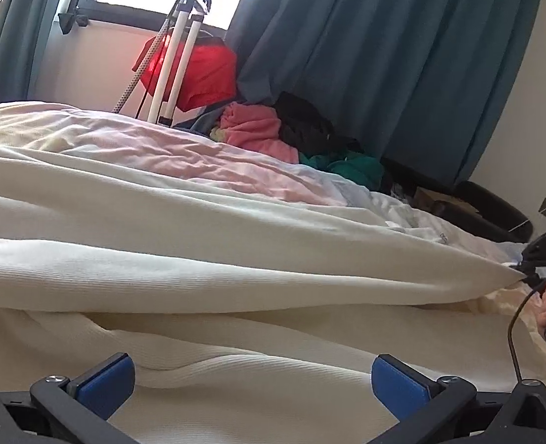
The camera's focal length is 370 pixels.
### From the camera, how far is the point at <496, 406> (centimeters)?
7.8 cm.

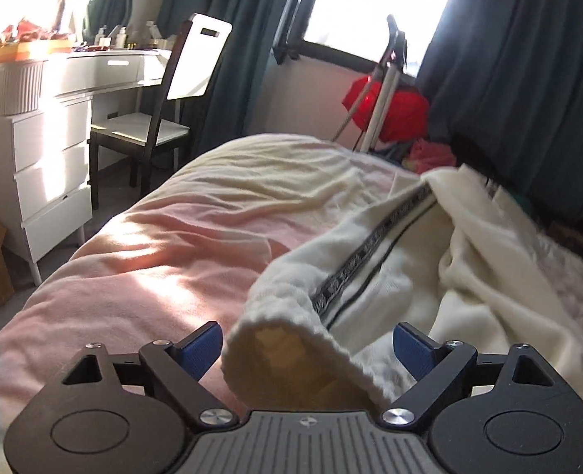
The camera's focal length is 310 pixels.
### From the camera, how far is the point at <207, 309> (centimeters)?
21.3 cm.

